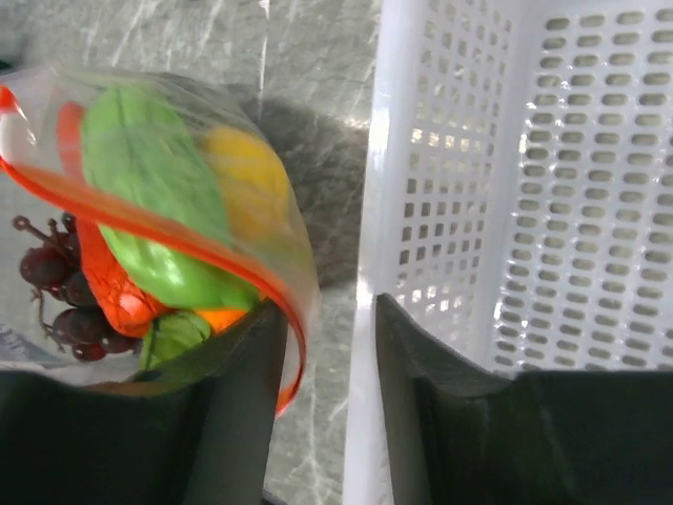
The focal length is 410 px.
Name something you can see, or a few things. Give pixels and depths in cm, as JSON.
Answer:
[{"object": "yellow pear", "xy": [247, 174], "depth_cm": 16.7}]

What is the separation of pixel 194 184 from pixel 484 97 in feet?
0.481

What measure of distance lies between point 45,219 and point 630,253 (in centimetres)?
60.0

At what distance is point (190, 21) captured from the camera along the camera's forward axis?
0.345 metres

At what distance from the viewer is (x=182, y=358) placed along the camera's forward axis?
8.7cm

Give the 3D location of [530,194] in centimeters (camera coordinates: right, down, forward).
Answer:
(10.7, -3.2, 23.6)

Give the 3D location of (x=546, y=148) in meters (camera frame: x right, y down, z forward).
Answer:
(0.112, -0.056, 0.228)

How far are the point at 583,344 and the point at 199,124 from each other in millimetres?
227

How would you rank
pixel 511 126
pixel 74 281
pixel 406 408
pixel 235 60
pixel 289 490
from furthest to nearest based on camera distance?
pixel 289 490, pixel 235 60, pixel 511 126, pixel 74 281, pixel 406 408

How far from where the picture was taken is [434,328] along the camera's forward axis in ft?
0.712

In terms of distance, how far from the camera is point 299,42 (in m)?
0.297

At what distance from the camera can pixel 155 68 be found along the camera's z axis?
37.4 centimetres

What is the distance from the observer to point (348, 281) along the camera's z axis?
0.305 metres

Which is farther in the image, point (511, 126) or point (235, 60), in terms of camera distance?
point (235, 60)

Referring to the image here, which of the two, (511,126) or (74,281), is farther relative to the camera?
(511,126)

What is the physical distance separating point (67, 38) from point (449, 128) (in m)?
0.452

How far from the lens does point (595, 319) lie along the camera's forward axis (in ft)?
0.738

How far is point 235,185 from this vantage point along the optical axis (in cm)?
15.6
